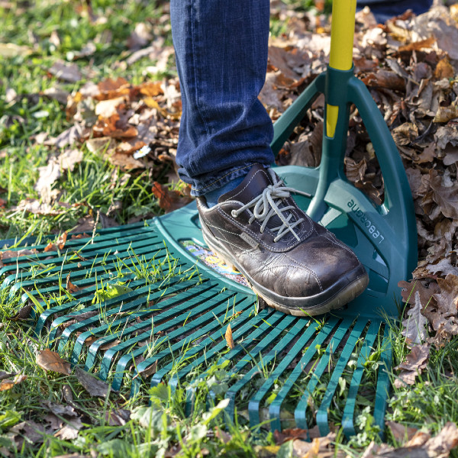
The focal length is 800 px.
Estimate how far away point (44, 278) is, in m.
1.247
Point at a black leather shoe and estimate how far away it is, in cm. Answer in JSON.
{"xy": [281, 247], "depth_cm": 117.9}
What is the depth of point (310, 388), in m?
1.030
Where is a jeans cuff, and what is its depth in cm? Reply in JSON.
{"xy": [223, 179], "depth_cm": 120.6}
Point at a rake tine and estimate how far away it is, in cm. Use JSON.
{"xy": [357, 379], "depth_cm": 104.1}
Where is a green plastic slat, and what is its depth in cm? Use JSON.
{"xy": [133, 317], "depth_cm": 117.1}
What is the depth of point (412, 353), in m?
1.060
